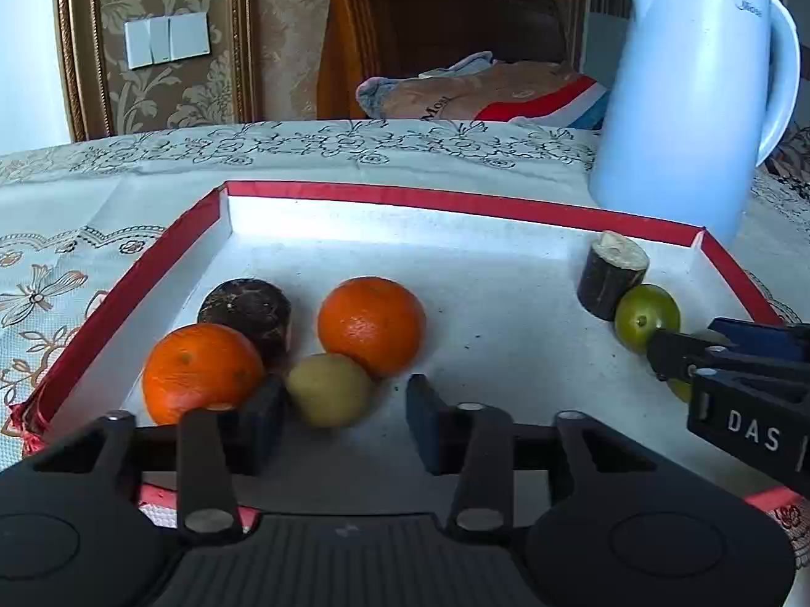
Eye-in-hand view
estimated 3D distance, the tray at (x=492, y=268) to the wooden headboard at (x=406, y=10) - 114 cm.
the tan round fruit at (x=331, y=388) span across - 3 cm.
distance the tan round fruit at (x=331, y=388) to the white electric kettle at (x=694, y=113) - 32 cm.
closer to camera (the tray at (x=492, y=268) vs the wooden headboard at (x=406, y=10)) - The tray.
